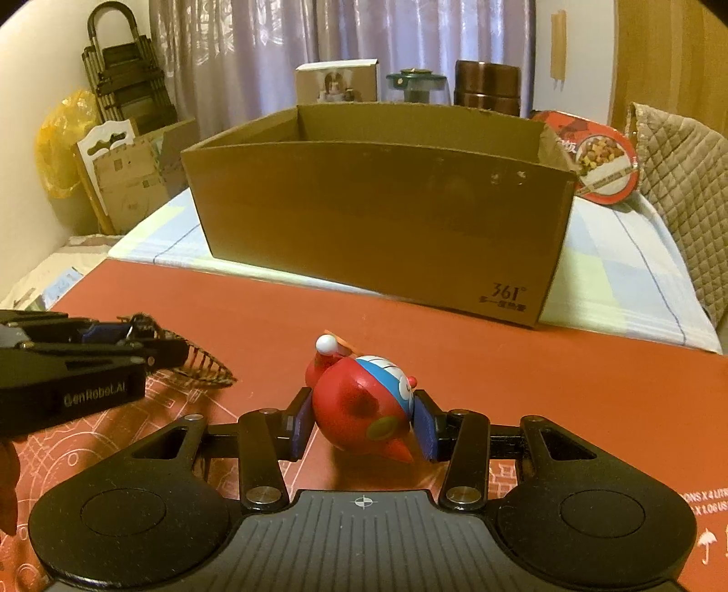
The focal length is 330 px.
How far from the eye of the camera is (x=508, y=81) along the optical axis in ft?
1.266

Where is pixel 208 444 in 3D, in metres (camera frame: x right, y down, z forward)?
(-0.042, 0.035, 0.081)

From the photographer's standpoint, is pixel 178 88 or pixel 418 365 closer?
pixel 418 365

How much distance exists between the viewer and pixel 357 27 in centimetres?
100.2

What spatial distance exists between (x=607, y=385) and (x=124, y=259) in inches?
21.66

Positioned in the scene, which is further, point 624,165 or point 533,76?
point 533,76

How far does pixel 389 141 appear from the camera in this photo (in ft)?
1.280

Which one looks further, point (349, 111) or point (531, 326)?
point (349, 111)

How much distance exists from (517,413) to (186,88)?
201.6 cm

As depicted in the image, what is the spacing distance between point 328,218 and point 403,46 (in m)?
1.302

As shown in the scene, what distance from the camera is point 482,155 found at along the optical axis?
0.577 feet

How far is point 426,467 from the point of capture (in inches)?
6.83

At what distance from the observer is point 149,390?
0.219 m

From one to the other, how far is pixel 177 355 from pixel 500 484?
19.6 centimetres

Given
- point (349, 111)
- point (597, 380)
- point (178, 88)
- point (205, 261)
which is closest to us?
point (597, 380)

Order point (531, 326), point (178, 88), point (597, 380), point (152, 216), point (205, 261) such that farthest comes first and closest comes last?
point (178, 88) > point (152, 216) > point (205, 261) > point (531, 326) > point (597, 380)

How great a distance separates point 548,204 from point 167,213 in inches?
20.65

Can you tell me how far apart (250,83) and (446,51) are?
2.970 feet

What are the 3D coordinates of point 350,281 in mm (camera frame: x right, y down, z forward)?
(-11, -28, 291)

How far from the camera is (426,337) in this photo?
24.9 cm

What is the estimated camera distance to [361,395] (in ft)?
0.375

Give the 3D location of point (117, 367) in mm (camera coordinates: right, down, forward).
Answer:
(-99, 21, 109)

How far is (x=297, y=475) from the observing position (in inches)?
6.84
